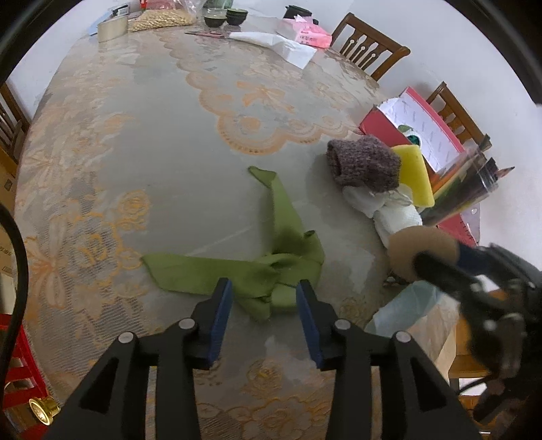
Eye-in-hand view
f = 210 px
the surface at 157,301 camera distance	123 mm
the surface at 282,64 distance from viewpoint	291 mm
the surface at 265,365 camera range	125 mm
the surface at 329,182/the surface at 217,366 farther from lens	The surface at 329,182
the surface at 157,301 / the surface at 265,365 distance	88 mm
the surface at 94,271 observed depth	114 mm
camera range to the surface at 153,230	139 mm
